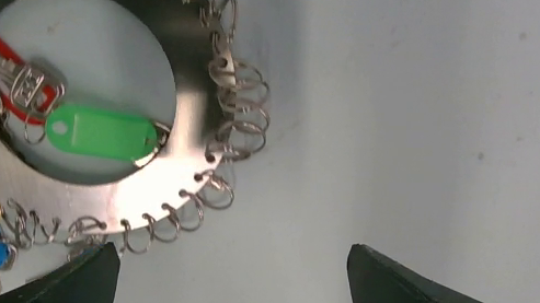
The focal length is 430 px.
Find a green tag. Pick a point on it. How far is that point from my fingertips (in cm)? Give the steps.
Where the fingertips would meet: pixel (232, 251), depth ≈ 14.9 cm
Green tag: pixel (79, 129), depth ≈ 19.5 cm
Forward = object depth - fingertip depth = 19.5 - 14.9 = 4.6 cm
Right of the fingertips ≈ -7.0 cm
Down from the fingertips ≈ -5.0 cm
Straight-line distance = √(forward² + right² + down²) = √(4.6² + (-7.0)² + (-5.0)²) = 9.8 cm
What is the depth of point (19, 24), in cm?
18.2
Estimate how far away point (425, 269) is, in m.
0.250
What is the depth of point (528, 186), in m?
0.226
